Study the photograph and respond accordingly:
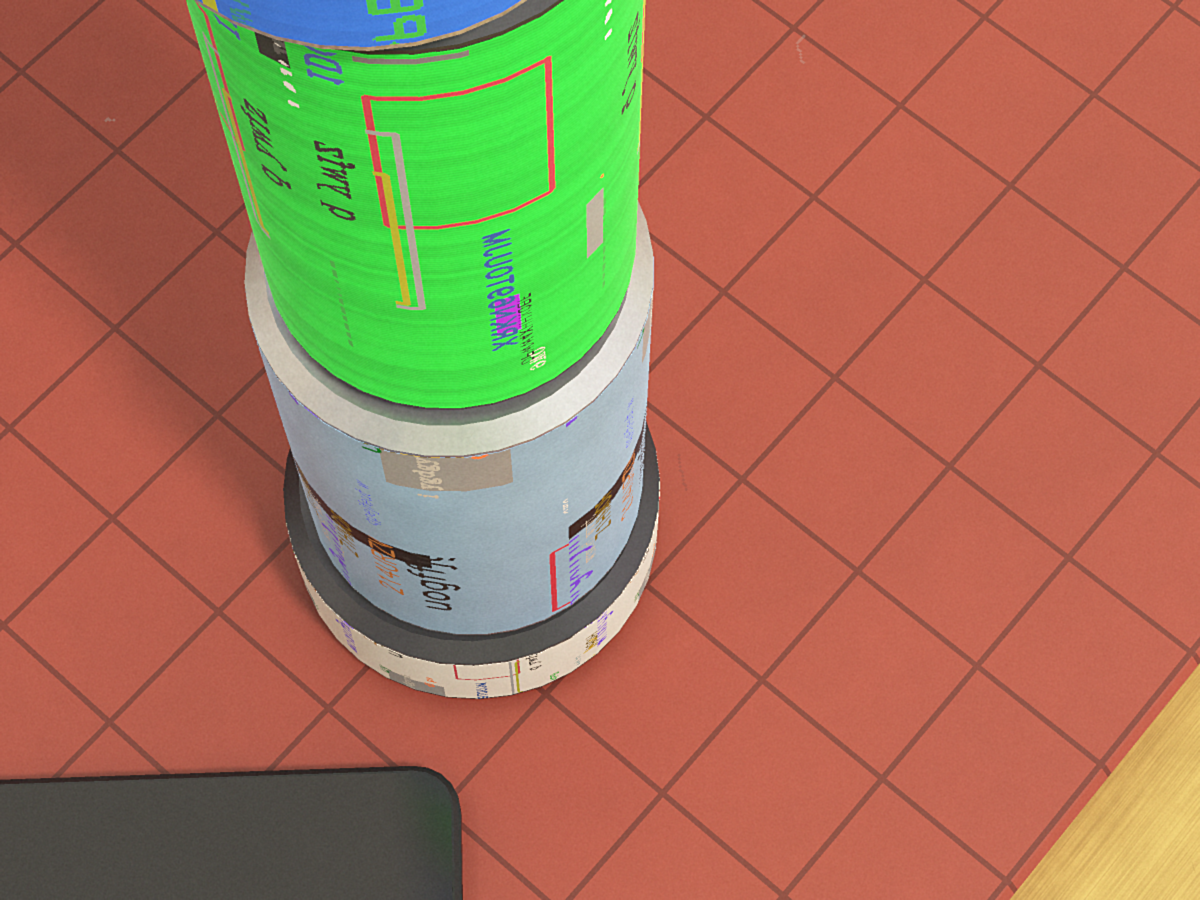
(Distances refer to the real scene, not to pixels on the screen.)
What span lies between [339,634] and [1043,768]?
16.4cm

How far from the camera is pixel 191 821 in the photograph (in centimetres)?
51.0

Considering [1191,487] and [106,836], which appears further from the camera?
[1191,487]

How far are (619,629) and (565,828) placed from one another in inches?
1.86

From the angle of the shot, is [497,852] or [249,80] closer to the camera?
[249,80]

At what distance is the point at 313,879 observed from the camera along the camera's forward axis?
0.51 meters

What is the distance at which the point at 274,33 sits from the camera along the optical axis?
0.916 ft

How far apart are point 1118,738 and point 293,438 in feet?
0.69

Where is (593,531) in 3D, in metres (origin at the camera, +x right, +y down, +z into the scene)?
(-0.001, 0.017, 0.466)

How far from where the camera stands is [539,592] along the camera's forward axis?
0.48m

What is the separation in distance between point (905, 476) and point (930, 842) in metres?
0.09

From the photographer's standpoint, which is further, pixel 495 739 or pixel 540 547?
pixel 495 739

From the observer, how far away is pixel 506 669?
506 millimetres

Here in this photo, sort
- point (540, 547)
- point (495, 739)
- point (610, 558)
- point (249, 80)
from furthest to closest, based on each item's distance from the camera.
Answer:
point (495, 739), point (610, 558), point (540, 547), point (249, 80)

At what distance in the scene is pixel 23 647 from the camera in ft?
1.75

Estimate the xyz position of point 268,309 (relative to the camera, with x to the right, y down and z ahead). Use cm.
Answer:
(-5.9, -2.5, 40.7)

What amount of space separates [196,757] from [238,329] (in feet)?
0.36

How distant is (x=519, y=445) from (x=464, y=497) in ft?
0.07

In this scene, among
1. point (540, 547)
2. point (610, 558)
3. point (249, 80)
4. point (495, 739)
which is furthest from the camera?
point (495, 739)

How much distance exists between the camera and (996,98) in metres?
0.59

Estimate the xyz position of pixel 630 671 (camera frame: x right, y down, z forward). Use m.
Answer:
(0.007, 0.052, 0.532)

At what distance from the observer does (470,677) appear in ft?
1.67

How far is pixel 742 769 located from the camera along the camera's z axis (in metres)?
0.52
